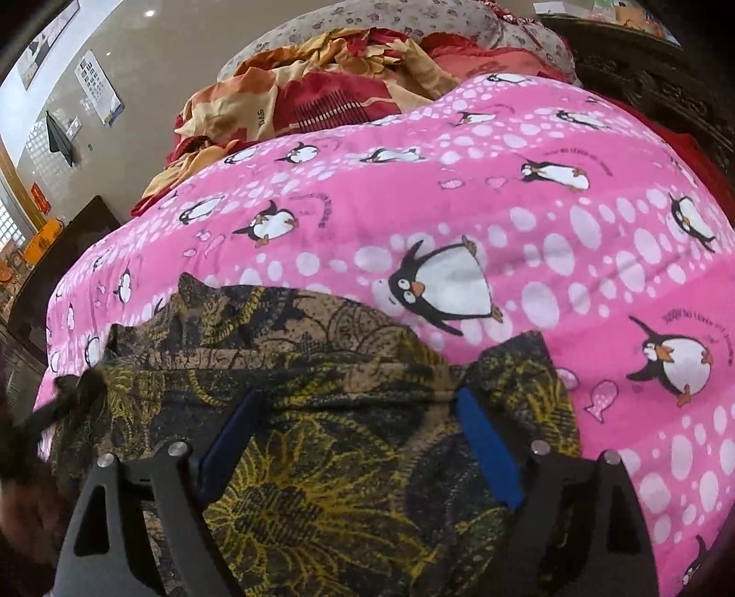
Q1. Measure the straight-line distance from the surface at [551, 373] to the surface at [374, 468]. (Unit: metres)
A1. approx. 0.075 metres

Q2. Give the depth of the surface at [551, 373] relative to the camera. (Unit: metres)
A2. approx. 0.087 metres

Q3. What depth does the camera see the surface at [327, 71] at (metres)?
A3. approx. 0.436 metres

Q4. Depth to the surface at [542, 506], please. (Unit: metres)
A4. approx. 0.043 metres

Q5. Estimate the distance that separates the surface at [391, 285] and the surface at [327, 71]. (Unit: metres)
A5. approx. 0.594 metres

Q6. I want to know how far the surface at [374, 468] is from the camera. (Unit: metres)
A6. approx. 0.090 metres

